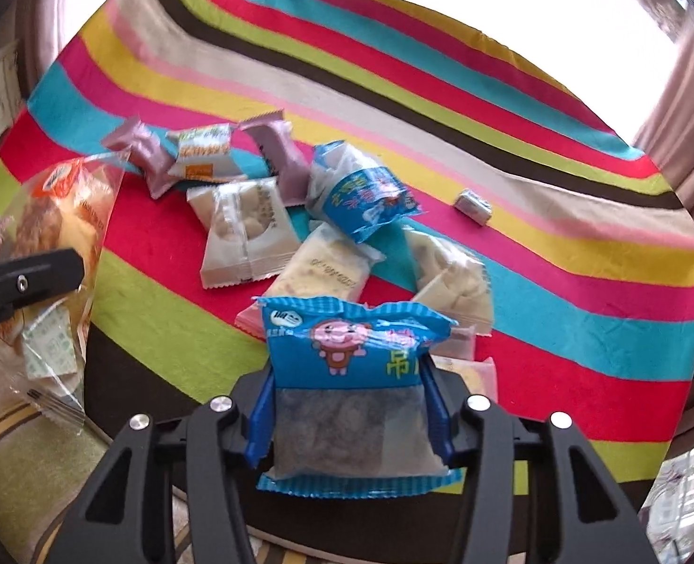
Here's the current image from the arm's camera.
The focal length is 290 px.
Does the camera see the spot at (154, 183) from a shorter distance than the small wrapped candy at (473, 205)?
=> Yes.
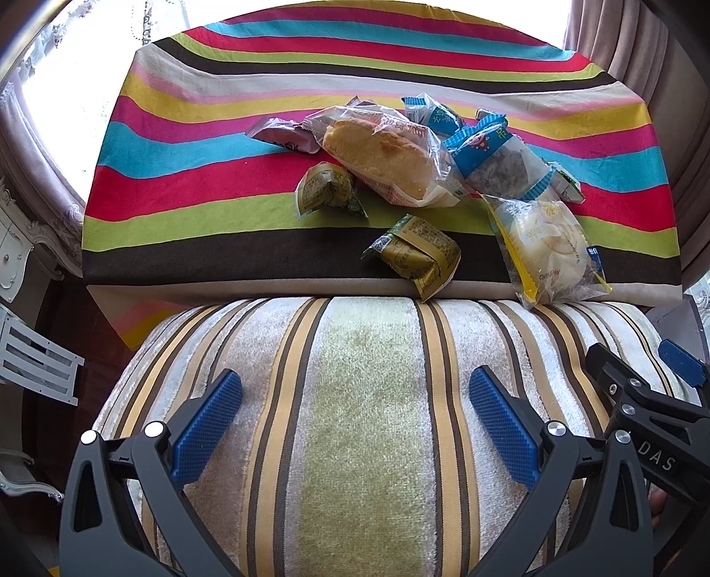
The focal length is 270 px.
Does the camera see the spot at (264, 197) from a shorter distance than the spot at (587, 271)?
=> No.
